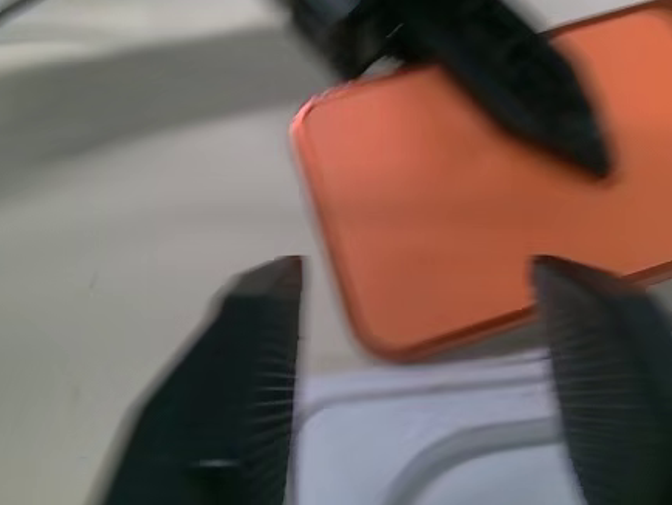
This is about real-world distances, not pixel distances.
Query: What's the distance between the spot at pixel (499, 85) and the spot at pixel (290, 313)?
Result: 9.8 centimeters.
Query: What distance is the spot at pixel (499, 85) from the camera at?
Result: 15.4 centimeters.
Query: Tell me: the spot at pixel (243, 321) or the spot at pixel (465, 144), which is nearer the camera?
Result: The spot at pixel (243, 321).
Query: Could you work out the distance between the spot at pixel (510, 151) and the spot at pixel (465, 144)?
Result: 1.2 centimeters.
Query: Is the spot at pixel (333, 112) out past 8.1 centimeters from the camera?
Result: Yep.
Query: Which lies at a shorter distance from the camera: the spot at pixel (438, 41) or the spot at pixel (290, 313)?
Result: The spot at pixel (290, 313).
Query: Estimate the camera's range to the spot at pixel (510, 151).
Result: 15.6 centimeters.
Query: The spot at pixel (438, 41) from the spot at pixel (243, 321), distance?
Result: 11.2 centimeters.
